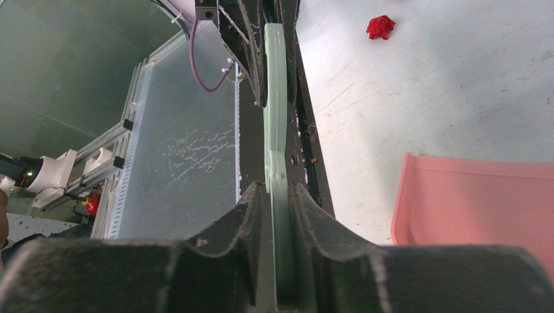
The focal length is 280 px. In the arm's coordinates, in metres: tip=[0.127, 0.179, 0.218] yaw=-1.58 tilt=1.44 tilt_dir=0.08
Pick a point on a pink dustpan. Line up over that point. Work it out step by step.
Pink dustpan: at (477, 202)
Going straight down, the gripper lands at: (276, 188)
Offset right in the picture ≈ 0.100 m
Offset up in the picture ≈ 0.037 m, after correcting for the viewing angle (in raw pixels, the point is below the landing spot)
Picture right, in the arm's axes = (cos(yaw), sin(yaw)) = (cos(-1.58), sin(-1.58)) = (-0.009, -1.000)
Picture up, in the arm's axes = (-sin(yaw), cos(yaw)) = (1.000, -0.009)
Move = offset right * picture right + offset up * picture up = 0.100 * (-0.009, -1.000) + 0.037 * (1.000, -0.009) = (0.036, -0.100) m
Goal = tip + move = (0.127, 0.179) + (0.036, -0.100) = (0.163, 0.079) m
Length of the move = sqrt(0.036^2 + (-0.100)^2) = 0.106 m
Already lined up (within 0.02 m)? 0.106 >= 0.02, so no
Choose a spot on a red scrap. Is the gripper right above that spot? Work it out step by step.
Red scrap: at (381, 24)
Going straight down, the gripper lands at: (276, 188)
Offset right in the picture ≈ 0.061 m
Offset up in the picture ≈ 0.311 m
Picture right, in the arm's axes = (cos(yaw), sin(yaw)) = (cos(-1.58), sin(-1.58)) = (-0.009, -1.000)
Picture up, in the arm's axes = (-sin(yaw), cos(yaw)) = (1.000, -0.009)
Move = offset right * picture right + offset up * picture up = 0.061 * (-0.009, -1.000) + 0.311 * (1.000, -0.009) = (0.310, -0.064) m
Goal = tip + move = (0.127, 0.179) + (0.310, -0.064) = (0.437, 0.115) m
Length of the move = sqrt(0.310^2 + (-0.064)^2) = 0.317 m
Lined up (within 0.02 m)? 0.317 >= 0.02, so no
